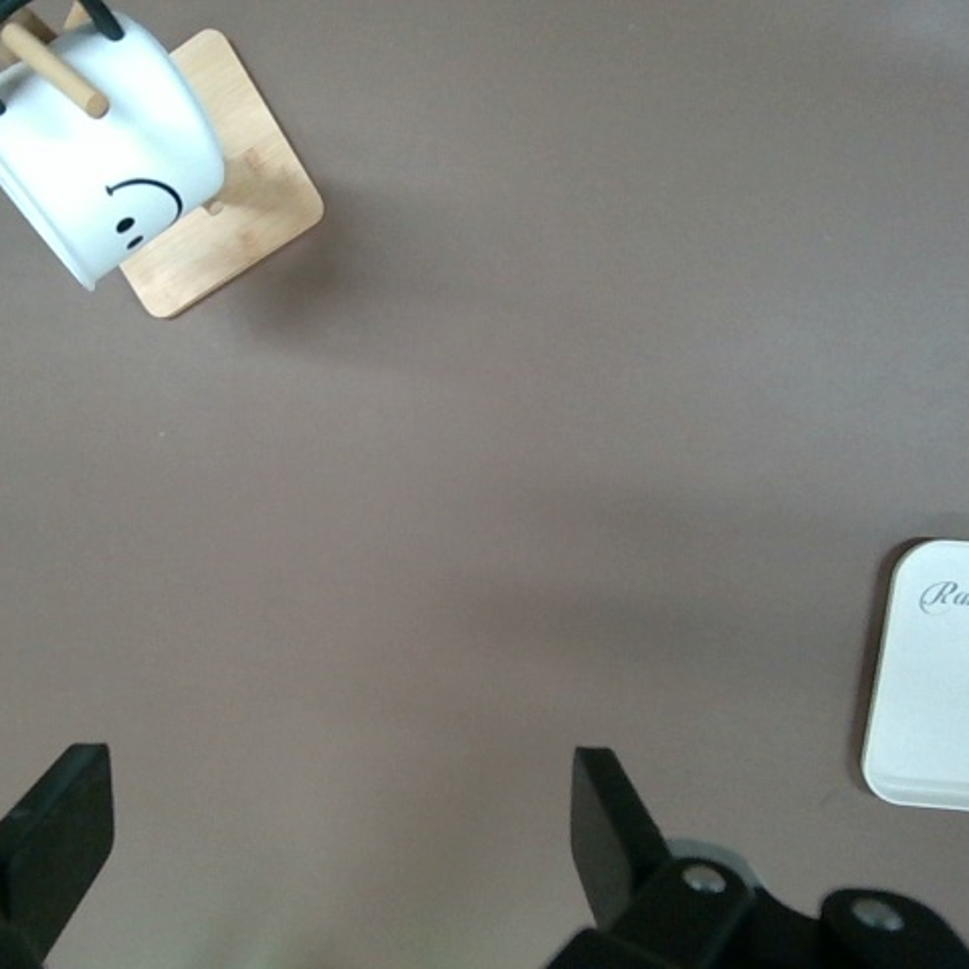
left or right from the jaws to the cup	Left
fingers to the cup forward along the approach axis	7 inches
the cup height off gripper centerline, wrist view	7 inches up
